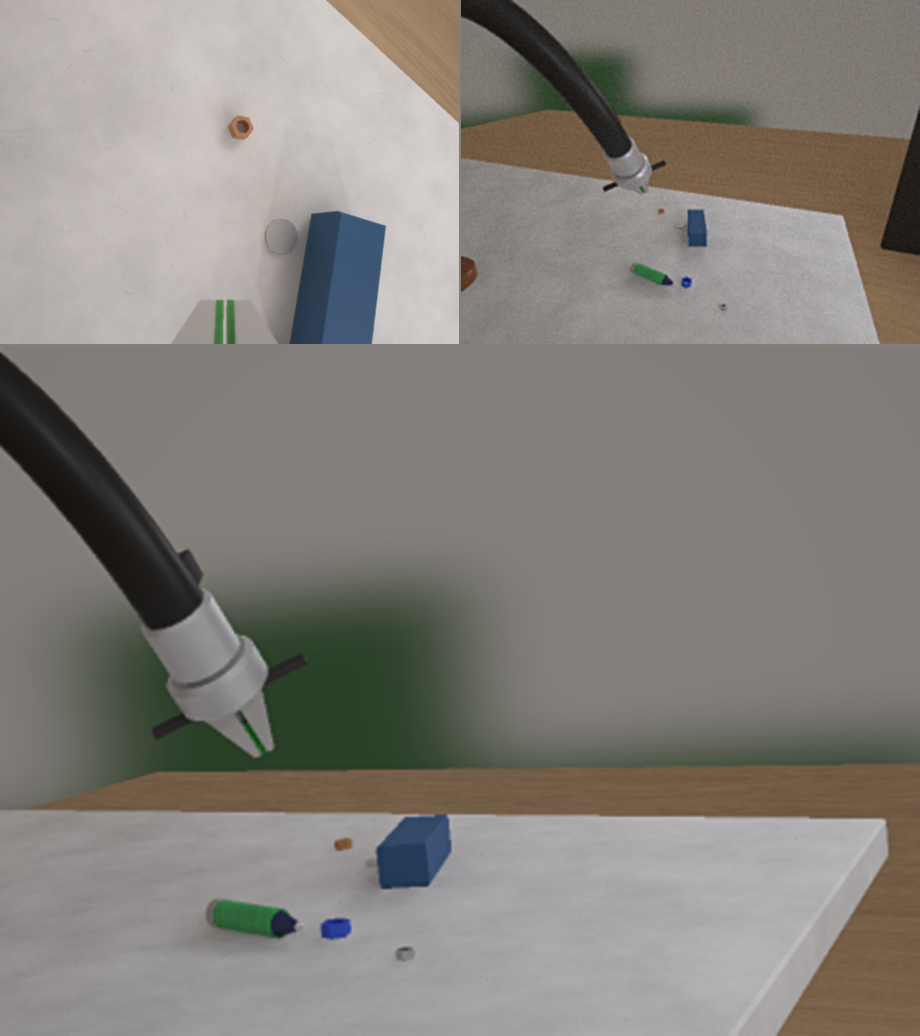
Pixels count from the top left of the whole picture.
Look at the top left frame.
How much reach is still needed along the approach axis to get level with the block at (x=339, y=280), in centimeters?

8.5 cm forward.

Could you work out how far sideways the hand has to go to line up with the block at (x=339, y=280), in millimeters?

From here, 63 mm to the right.

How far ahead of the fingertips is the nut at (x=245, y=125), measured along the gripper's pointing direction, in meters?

Looks like 0.136 m.

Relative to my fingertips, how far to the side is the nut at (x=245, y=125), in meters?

Just about 0.012 m to the right.

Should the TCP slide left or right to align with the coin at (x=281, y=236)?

Right, no doubt.

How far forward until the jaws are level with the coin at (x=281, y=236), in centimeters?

Around 11.3 cm forward.

